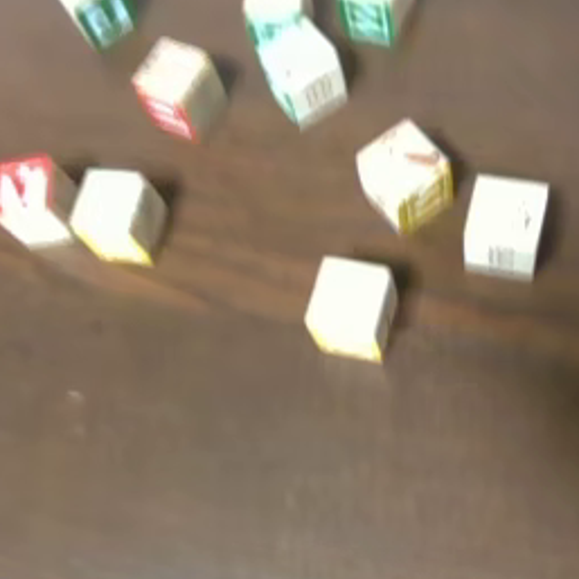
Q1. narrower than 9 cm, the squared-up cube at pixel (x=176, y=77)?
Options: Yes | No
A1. Yes

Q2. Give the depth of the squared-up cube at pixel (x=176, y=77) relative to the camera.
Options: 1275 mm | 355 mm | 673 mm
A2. 355 mm

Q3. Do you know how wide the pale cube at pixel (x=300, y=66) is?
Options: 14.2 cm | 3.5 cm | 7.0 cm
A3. 3.5 cm

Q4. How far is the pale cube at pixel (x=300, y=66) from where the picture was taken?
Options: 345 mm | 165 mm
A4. 345 mm

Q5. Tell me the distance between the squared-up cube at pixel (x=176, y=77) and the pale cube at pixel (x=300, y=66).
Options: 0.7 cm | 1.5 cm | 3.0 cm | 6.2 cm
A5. 6.2 cm

